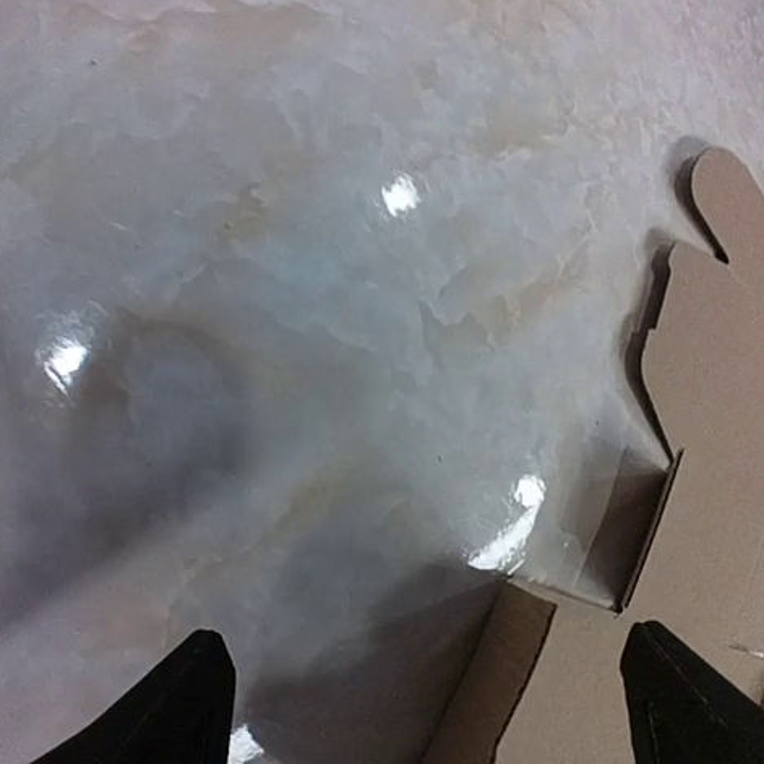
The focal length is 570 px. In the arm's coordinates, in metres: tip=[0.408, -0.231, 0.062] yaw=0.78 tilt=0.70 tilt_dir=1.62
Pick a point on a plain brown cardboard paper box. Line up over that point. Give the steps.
Plain brown cardboard paper box: at (743, 326)
Going straight down, the gripper lands at: (322, 582)
Error right in the image ≈ 0.212 m
Error up in the image ≈ 0.079 m
Image right, in the arm's axes = (cos(yaw), sin(yaw)) = (cos(0.78), sin(0.78)) = (0.711, 0.703)
Image up, in the arm's axes = (-sin(yaw), cos(yaw)) = (-0.703, 0.711)
Move = error right × image right + error up × image up = 0.212 × (0.711, 0.703) + 0.079 × (-0.703, 0.711) = (0.095, 0.205) m
Target = tip + move = (0.408, -0.231) + (0.095, 0.205) = (0.503, -0.026) m
Distance to move = √(0.095² + 0.205²) = 0.226 m
Lined up to begin with (within 0.02 m)? 0.226 ≥ 0.02, so no
